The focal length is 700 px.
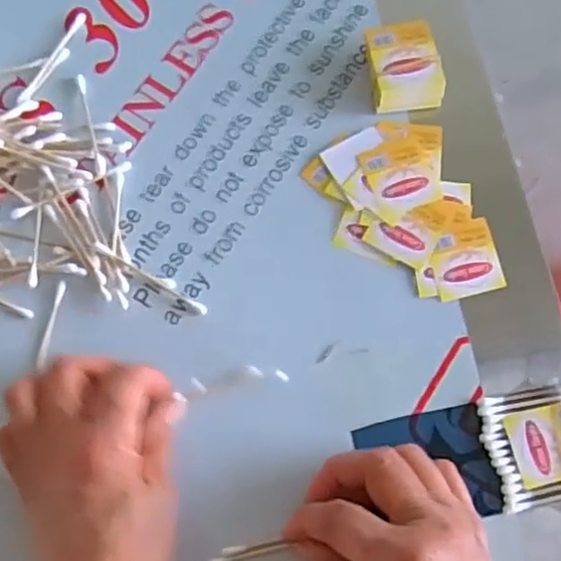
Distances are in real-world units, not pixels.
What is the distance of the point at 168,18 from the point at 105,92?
6.5 cm

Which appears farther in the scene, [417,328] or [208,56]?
[208,56]

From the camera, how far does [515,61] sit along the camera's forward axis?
952 millimetres

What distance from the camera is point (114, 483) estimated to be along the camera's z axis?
31.8 centimetres

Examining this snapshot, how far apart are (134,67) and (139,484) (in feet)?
0.85

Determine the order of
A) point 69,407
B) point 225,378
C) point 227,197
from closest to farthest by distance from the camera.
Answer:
point 69,407 → point 225,378 → point 227,197

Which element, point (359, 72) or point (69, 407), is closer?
point (69, 407)

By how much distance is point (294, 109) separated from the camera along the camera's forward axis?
0.44 metres

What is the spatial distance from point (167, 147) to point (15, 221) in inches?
3.90

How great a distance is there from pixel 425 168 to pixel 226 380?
174 mm

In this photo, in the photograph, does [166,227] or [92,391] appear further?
[166,227]

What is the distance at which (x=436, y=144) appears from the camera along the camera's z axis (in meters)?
0.43

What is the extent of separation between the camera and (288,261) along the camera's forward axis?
16.09 inches

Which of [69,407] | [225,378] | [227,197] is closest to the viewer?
[69,407]

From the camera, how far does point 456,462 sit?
375 millimetres

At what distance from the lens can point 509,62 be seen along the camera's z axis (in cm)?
95.3

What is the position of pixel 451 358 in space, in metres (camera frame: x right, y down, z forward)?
(0.096, 0.044, 0.392)

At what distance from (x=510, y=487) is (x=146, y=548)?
0.19 m

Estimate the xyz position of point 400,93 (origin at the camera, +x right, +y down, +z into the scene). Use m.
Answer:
(0.072, -0.112, 0.419)

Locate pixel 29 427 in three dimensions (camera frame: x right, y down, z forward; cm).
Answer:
(-12.2, 7.1, 34.1)

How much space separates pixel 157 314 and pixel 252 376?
0.07 m

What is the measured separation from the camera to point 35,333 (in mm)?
398

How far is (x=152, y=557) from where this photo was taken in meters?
0.33
